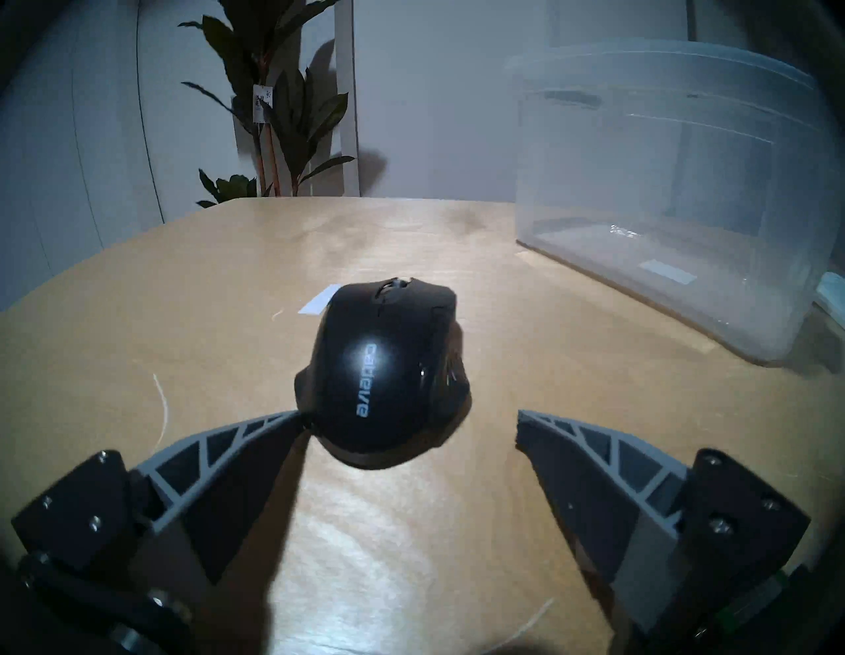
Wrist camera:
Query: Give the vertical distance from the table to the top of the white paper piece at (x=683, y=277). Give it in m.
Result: 0.030
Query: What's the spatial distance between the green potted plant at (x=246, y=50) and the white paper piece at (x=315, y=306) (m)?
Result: 1.240
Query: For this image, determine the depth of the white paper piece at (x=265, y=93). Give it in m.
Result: 0.976
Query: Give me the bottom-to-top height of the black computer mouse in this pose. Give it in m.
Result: 0.044
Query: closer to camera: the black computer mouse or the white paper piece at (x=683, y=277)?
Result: black computer mouse
